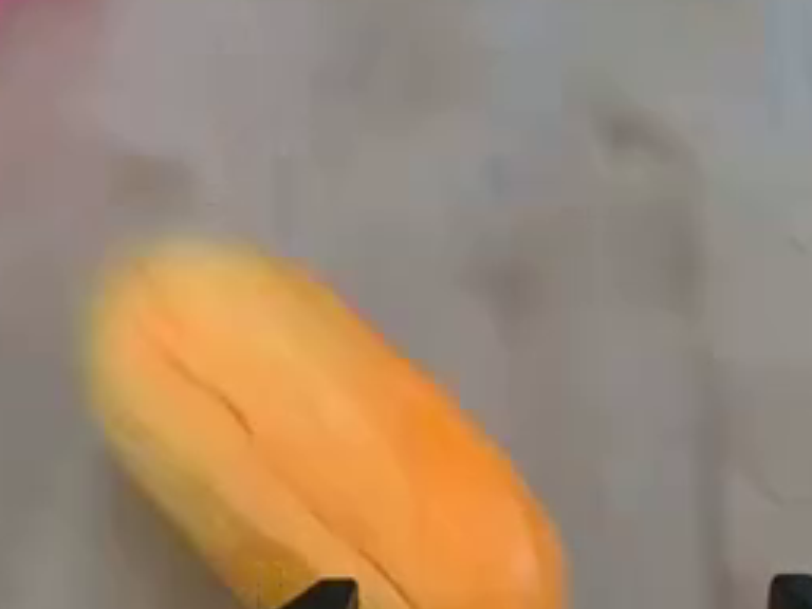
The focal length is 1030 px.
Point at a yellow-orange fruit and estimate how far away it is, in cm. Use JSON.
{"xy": [315, 464], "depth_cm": 16.0}
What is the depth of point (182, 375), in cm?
17.0
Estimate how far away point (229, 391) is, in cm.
16.8
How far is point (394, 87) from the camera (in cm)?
30.9
